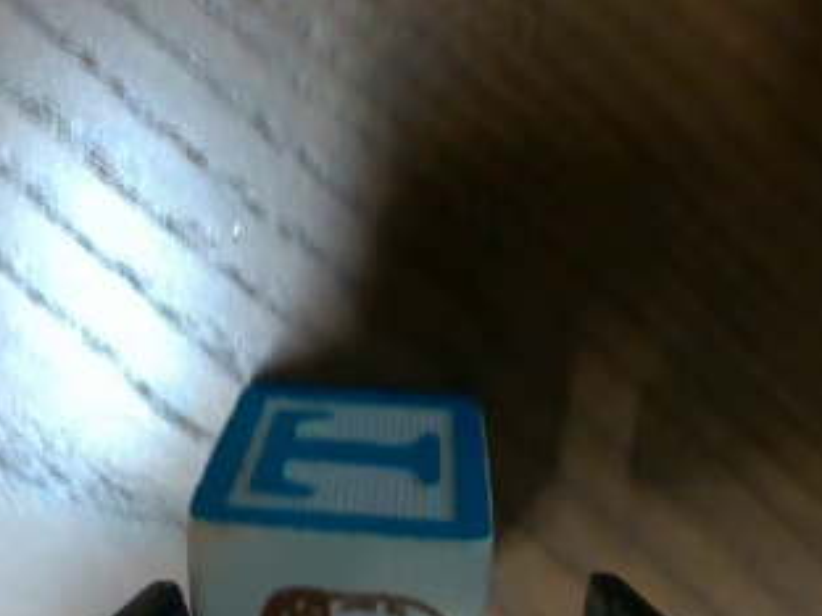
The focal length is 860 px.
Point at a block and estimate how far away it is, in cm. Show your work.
Location: (343, 501)
Opposite edges: (190, 564), (487, 585)
Size in pixels = √((487 − 190)² + (585 − 564)²) = 298 px
True size ≈ 2.9 cm
Depth = focal length × true size / size in pixels = 860 × 2.9 / 298 = 8.4 cm
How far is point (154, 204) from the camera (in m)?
0.10
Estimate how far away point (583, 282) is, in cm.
10.1
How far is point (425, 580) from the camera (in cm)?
8.1
